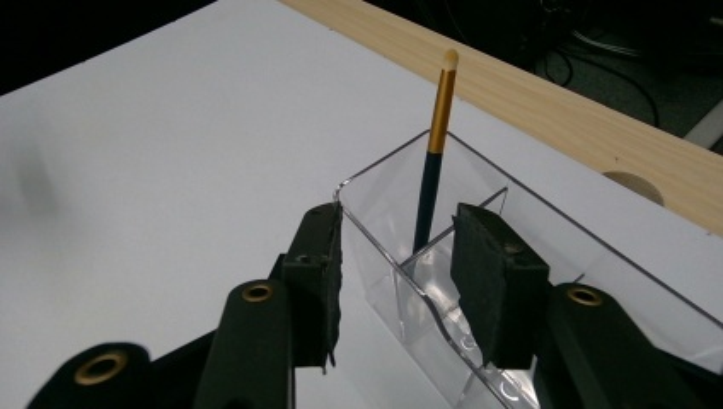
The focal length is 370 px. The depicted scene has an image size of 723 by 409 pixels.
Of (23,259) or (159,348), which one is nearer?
(159,348)

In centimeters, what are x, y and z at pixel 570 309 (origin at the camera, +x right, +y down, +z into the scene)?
(3.6, 1.8, 6.4)

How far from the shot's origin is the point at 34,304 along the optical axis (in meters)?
0.267

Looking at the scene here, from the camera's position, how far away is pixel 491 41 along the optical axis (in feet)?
4.438

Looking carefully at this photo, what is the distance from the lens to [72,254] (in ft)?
0.952

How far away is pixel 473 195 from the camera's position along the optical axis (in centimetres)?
17.6

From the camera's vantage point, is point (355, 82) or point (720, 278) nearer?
point (720, 278)

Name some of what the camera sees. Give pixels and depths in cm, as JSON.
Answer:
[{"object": "brush", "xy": [430, 171], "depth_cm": 17.0}]

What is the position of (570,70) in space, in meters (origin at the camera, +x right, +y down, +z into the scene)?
(0.817, -0.524, 1.438)

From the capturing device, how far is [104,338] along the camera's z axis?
0.243 meters

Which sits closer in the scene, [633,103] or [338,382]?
[338,382]

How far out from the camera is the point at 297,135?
334 millimetres

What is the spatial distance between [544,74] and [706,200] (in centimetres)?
136.9

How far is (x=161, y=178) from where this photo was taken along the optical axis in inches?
12.88

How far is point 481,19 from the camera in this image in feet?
4.319

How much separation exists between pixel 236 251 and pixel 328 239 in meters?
0.205

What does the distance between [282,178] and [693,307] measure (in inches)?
10.25

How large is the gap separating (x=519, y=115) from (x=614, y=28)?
158.7cm
